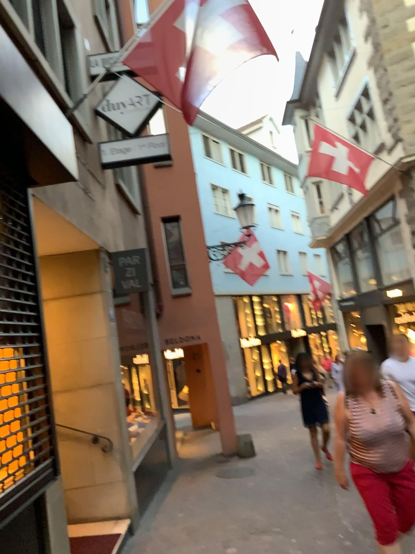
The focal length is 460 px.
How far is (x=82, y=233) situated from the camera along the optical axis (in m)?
4.48

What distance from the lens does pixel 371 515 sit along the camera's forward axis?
3014 millimetres

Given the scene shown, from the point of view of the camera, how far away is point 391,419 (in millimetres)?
2971

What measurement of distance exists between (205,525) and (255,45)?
14.8 feet

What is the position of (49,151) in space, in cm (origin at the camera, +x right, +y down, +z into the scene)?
(-94, -72, 278)

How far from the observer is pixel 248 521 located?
4.58 m

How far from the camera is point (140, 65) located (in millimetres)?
4426

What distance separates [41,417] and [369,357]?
7.05ft

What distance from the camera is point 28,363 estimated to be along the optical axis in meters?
2.81

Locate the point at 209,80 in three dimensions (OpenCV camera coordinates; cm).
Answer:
(3, -155, 376)

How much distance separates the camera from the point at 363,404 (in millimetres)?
3092

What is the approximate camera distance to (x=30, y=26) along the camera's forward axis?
369cm

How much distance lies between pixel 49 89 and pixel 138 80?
1638 millimetres

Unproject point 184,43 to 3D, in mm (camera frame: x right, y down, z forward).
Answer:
(-212, -2121, 4320)

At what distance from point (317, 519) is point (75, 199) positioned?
12.4 ft

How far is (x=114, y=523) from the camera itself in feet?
14.0
